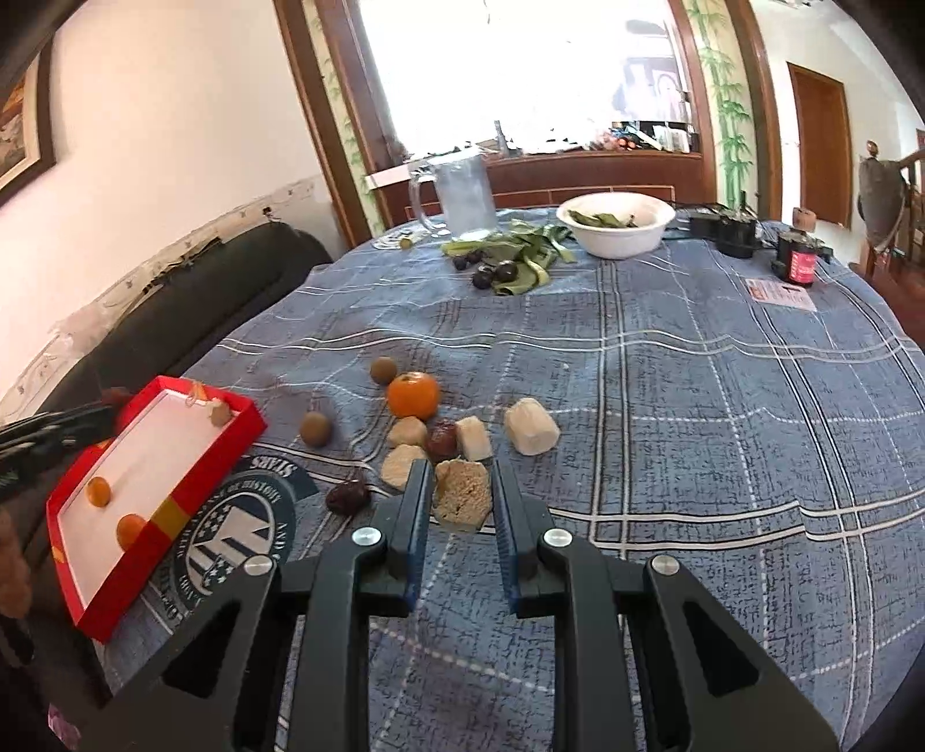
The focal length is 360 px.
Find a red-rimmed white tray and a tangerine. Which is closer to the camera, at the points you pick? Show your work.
Red-rimmed white tray: at (165, 460), depth ≈ 25.6 cm
Tangerine: at (412, 395), depth ≈ 22.6 cm
Comparison: 22.6 < 25.6
Closer: tangerine
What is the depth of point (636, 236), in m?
0.330
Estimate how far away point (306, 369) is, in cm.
33.2
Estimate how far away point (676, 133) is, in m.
0.690
